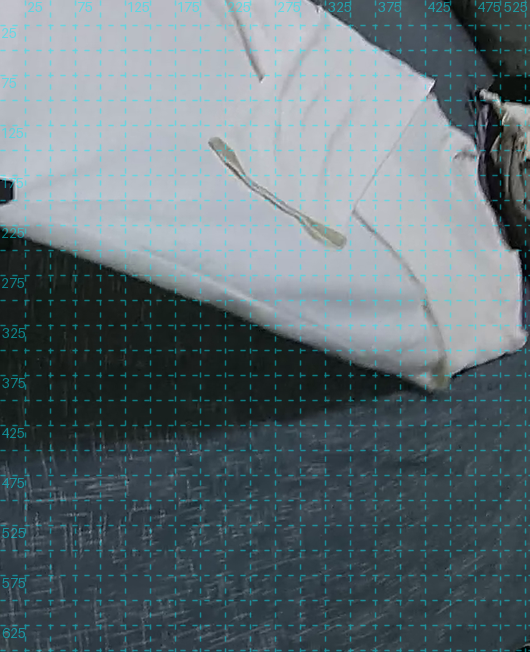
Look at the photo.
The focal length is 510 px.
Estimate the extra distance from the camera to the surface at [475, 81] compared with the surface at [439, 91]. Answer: Roughly 16.3 centimetres farther from the camera.
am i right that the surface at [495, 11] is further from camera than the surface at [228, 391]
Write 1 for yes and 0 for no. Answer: 1
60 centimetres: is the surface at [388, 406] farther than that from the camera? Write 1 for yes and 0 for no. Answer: 0
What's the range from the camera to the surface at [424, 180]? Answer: It's roughly 55.9 centimetres from the lens.
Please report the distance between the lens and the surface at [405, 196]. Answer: The surface at [405, 196] sits about 51.1 centimetres away.
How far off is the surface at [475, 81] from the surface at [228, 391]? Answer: That's roughly 94.0 centimetres.
